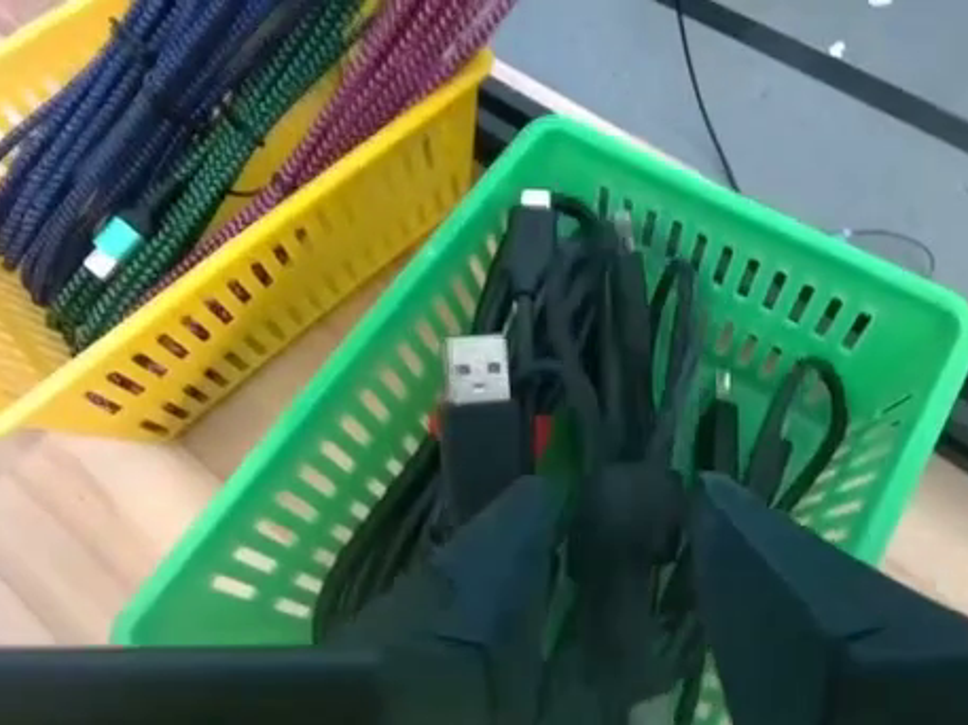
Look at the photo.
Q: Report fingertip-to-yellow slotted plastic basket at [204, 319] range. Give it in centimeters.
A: ~12.2 cm
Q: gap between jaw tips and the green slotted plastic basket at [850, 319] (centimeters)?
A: ~8.9 cm
